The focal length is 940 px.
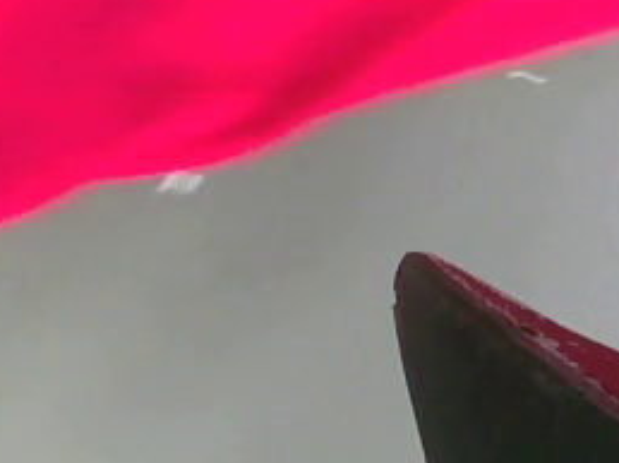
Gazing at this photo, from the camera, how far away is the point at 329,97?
0.692 ft

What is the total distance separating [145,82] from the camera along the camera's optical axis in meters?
0.192

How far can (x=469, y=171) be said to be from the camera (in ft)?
0.822

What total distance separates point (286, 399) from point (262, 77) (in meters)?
0.100

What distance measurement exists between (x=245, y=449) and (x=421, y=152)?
0.316 ft

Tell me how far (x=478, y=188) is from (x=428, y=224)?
0.016 m

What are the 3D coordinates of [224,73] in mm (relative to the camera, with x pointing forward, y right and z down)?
(199, -18, -34)

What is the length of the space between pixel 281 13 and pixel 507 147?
8.0cm

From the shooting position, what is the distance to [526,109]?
24.8 cm

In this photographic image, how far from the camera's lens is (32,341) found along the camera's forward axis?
22.5cm

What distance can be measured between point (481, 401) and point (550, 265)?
0.531 ft

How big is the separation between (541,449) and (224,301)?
5.57 inches

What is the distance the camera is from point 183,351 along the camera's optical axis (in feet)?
0.799

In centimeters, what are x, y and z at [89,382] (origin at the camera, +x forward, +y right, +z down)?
(23.7, -5.6, 3.8)

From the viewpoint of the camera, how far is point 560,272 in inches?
11.05

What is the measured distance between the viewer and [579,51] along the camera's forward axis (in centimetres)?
24.5

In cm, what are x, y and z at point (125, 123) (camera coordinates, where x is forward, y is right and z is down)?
(19.3, -3.8, -2.3)

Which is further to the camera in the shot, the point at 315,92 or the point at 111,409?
the point at 111,409

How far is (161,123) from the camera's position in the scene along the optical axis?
197 millimetres

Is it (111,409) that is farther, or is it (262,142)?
(111,409)
